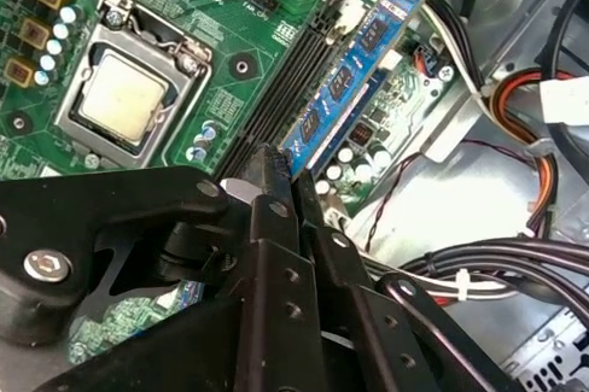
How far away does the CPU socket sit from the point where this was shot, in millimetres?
201 mm
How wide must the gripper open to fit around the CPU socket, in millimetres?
50 mm
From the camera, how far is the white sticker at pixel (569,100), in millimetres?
134 mm
